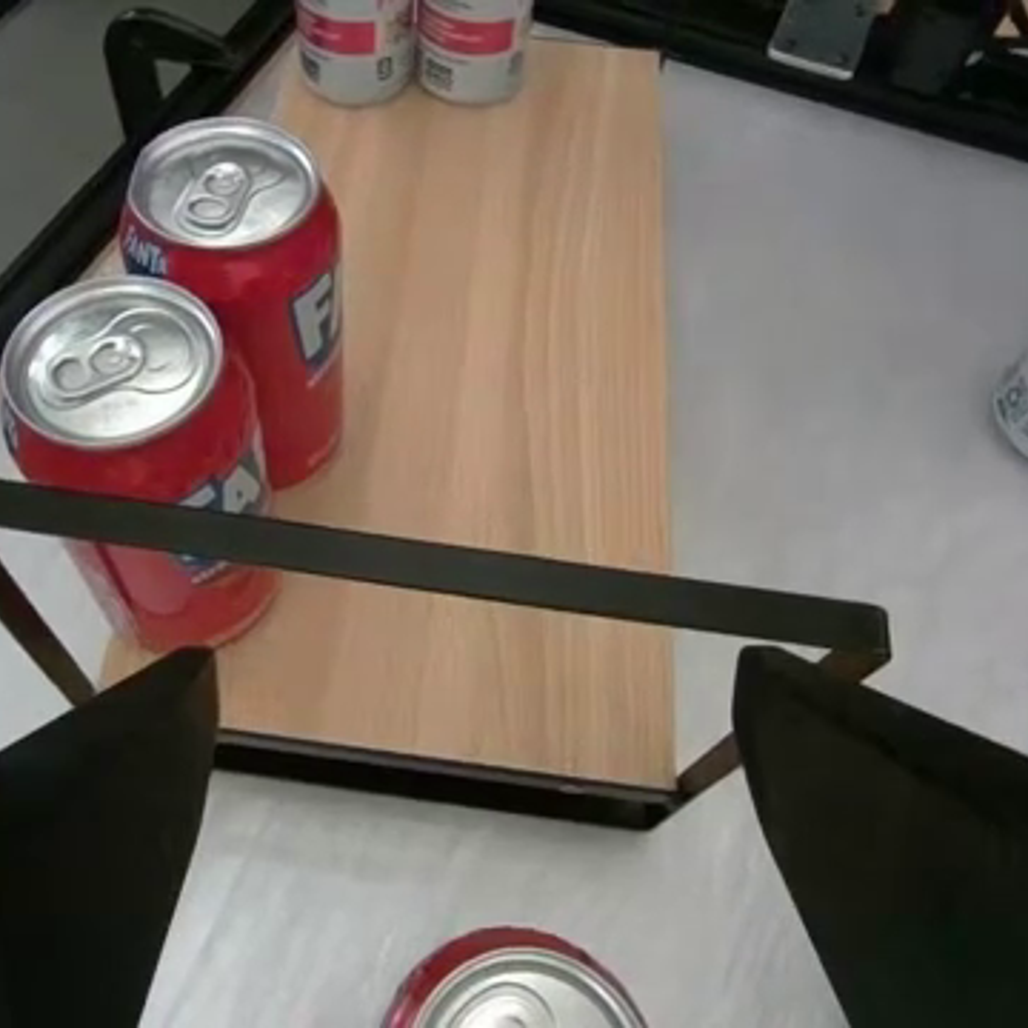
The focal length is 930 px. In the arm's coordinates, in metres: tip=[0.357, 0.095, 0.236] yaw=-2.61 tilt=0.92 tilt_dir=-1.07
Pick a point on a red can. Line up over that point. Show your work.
Red can: at (232, 229)
Going straight down, the gripper lands at: (392, 965)
Offset right in the image ≈ -0.048 m
Offset up in the image ≈ 0.156 m
Image right, in the arm's axes = (cos(yaw), sin(yaw)) = (cos(-2.61), sin(-2.61)) = (-0.862, -0.507)
Image up, in the arm's axes = (-sin(yaw), cos(yaw)) = (0.507, -0.862)
Move = offset right * image right + offset up * image up = -0.048 * (-0.862, -0.507) + 0.156 * (0.507, -0.862) = (0.120, -0.110) m
New position = tip + move = (0.357, 0.095) + (0.120, -0.110) = (0.477, -0.015) m
Length of the move = sqrt(0.120^2 + (-0.110)^2) = 0.163 m
Lined up before moving (within 0.02 m)? 0.163 >= 0.02, so no
